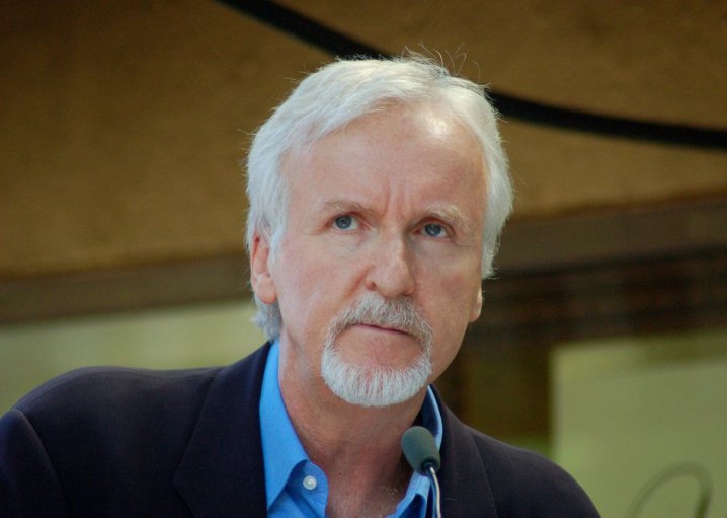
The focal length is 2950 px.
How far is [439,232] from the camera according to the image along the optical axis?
4.79m

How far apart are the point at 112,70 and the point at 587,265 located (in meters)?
1.79

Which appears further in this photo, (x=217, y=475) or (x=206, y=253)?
(x=206, y=253)

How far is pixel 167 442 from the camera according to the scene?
4758 mm

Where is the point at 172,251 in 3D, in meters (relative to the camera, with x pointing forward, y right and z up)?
(10.46, -0.68, 0.03)

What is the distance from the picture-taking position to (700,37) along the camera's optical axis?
29.5 feet

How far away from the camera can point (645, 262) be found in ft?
33.7

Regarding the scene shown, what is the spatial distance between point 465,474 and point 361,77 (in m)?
0.71

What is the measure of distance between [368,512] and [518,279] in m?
5.72

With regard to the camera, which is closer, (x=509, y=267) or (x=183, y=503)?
(x=183, y=503)

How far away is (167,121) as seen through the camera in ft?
33.4

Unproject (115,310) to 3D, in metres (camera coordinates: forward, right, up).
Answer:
(11.09, -0.93, -0.19)

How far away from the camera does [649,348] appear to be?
412 inches

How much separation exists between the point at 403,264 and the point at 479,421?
6014 millimetres

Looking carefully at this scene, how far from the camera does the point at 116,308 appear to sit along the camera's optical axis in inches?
436

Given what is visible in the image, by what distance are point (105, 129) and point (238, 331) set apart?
43.0 inches

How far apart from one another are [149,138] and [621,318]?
180 centimetres

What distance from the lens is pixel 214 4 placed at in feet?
31.9

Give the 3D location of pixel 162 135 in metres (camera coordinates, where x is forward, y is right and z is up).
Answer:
(10.21, -0.70, 0.43)

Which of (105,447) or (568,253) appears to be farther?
(568,253)

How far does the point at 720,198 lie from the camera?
972cm
